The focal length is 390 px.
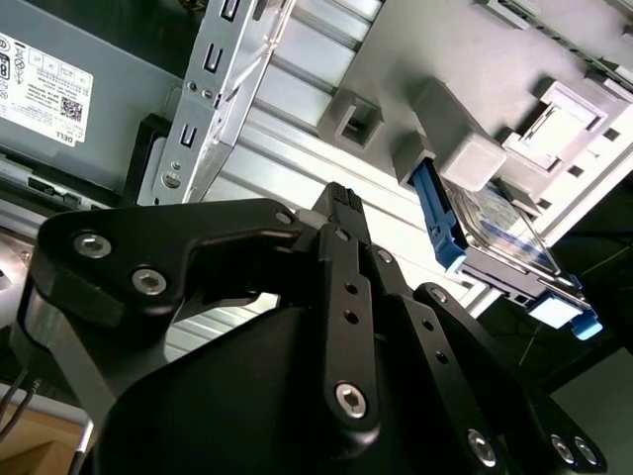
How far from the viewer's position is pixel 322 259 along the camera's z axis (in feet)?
0.348

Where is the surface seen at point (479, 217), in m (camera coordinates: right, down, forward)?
(0.113, -0.013, 0.269)

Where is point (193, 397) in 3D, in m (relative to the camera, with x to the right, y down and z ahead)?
(-0.019, 0.025, 0.061)

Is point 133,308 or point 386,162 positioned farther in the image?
point 386,162

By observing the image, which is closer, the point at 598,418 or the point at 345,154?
the point at 345,154

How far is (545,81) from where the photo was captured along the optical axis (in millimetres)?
312

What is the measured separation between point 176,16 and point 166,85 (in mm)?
146

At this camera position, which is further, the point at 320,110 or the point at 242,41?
the point at 320,110

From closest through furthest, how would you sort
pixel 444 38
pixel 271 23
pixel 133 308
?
pixel 133 308 → pixel 271 23 → pixel 444 38

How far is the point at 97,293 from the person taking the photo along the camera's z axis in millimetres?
66

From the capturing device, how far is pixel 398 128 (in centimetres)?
34.5

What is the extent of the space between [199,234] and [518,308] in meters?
1.684

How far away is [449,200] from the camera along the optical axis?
0.268 meters

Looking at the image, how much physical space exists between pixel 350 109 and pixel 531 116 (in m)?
0.160

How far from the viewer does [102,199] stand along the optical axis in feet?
0.698

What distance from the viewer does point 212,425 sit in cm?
5.9

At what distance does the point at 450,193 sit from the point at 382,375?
0.220m

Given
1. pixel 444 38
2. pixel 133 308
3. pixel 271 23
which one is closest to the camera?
pixel 133 308

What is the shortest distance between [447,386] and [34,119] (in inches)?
8.93

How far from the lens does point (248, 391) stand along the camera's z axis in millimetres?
67

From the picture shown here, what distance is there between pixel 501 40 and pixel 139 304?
335 millimetres

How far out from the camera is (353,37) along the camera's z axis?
311mm

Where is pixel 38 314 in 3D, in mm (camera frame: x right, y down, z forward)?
(-53, 15, 74)
